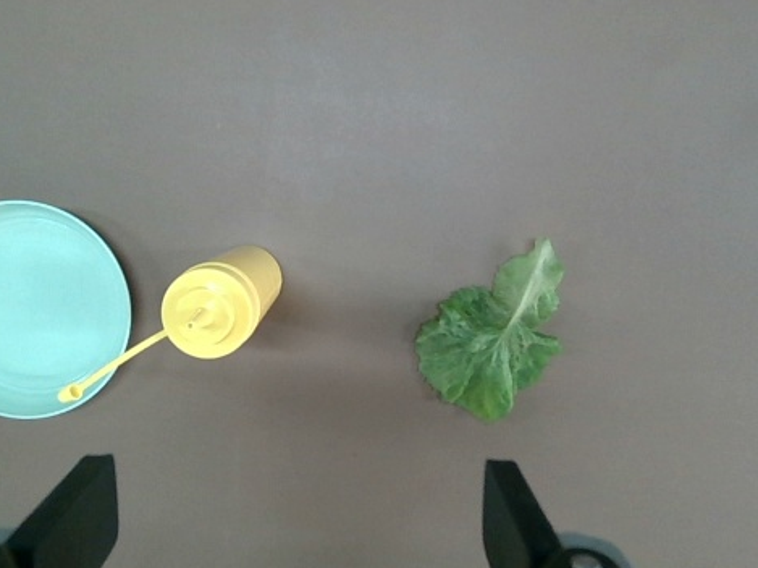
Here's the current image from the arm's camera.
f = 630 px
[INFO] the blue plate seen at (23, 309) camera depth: 23 inches
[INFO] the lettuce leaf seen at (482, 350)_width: 4 inches
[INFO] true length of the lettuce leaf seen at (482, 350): 6 inches
